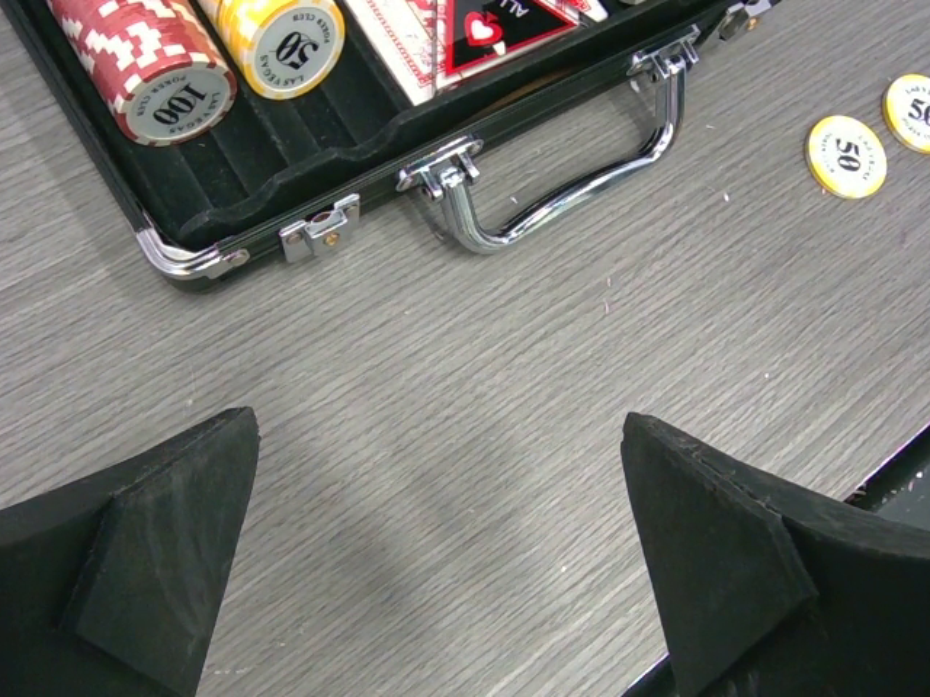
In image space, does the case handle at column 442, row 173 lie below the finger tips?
No.
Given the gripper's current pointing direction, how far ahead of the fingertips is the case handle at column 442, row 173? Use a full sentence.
Looking down the gripper's axis, the fingertips are behind the case handle at column 442, row 173 by 3.9 in.
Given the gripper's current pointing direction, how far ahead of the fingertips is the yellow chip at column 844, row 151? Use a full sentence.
Looking down the gripper's axis, the fingertips are behind the yellow chip at column 844, row 151 by 6.6 in.
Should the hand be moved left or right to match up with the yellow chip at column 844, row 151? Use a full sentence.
The side of the gripper that the yellow chip at column 844, row 151 is on is the right.
